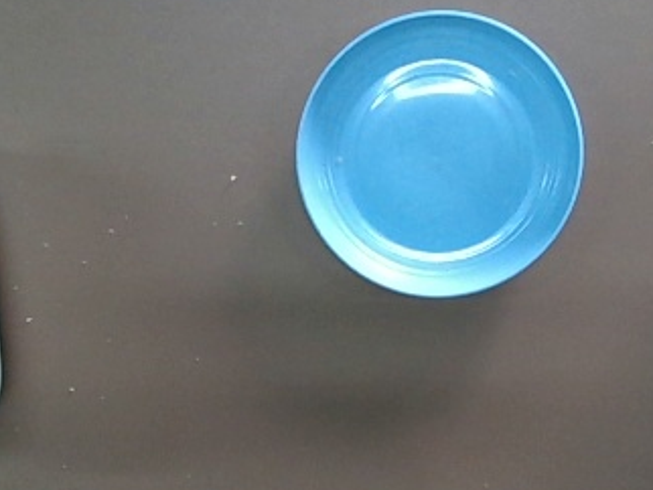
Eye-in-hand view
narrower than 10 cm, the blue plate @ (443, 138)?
No

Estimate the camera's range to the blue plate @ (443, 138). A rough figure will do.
It's about 22 in away.

